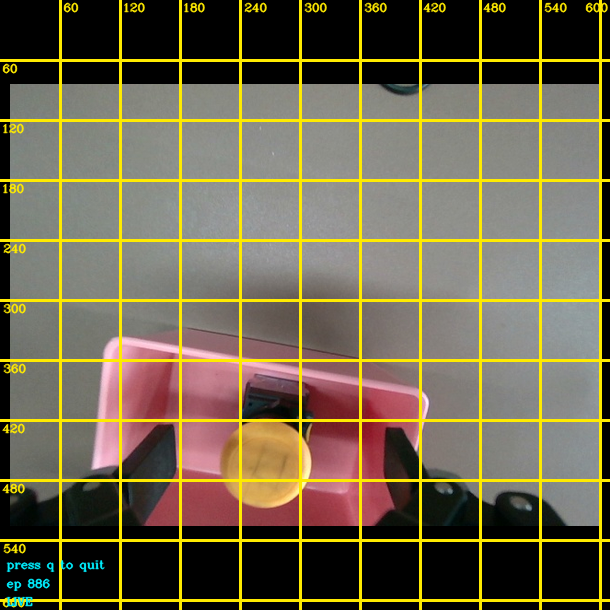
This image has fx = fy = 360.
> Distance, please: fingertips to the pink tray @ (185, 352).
59 millimeters
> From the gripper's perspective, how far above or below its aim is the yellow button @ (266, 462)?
Down: 3 millimeters
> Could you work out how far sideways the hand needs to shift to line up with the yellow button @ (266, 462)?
Left: 6 millimeters
